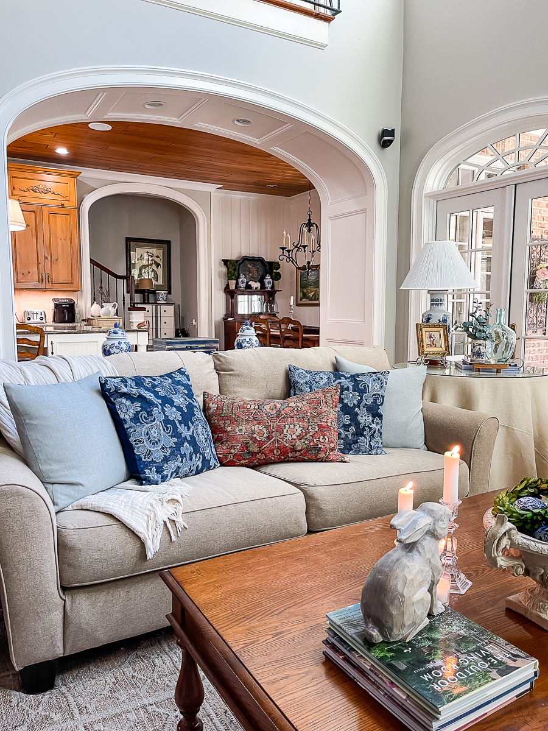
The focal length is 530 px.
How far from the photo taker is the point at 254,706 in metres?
0.91

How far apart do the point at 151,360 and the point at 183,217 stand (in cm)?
721

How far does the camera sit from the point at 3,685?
63.7 inches

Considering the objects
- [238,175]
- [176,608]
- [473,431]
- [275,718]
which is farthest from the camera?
[238,175]

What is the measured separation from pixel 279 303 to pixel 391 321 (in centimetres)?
438

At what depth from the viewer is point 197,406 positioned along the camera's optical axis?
7.40 feet

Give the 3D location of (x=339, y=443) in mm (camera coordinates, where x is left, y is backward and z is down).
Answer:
(-305, -2488, 365)

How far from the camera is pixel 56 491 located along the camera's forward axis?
173 cm

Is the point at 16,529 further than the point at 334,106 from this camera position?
No

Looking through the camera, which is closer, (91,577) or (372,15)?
(91,577)

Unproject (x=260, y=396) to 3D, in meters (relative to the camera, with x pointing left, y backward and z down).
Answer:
(0.06, -2.60, 0.15)

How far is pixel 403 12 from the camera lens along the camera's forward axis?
466cm

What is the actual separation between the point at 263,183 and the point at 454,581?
741 cm

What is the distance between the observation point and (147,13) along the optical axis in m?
3.56

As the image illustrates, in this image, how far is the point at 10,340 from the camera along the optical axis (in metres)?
3.31

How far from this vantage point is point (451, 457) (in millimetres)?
1251

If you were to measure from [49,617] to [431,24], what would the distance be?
493 cm

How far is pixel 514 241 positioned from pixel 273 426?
105 inches

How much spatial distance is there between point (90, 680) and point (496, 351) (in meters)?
2.62

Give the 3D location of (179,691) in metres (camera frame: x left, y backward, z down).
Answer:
(0.23, -1.30, 0.80)

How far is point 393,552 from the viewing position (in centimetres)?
94

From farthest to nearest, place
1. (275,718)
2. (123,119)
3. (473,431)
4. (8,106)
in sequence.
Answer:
(123,119), (8,106), (473,431), (275,718)

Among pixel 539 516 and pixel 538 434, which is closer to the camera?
pixel 539 516
